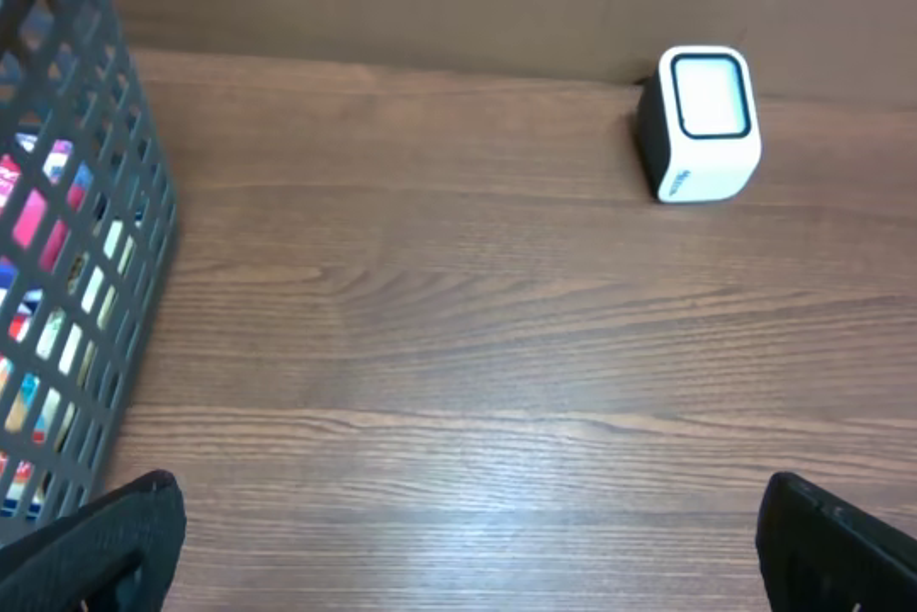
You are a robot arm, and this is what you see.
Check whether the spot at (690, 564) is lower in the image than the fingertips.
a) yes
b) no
a)
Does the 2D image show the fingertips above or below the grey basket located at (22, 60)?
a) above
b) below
b)
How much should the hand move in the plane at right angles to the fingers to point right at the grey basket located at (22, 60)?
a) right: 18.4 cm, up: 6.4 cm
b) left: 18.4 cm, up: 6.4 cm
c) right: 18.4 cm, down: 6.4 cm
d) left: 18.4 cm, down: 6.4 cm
b)
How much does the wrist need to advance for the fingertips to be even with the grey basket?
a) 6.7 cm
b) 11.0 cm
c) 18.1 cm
c)
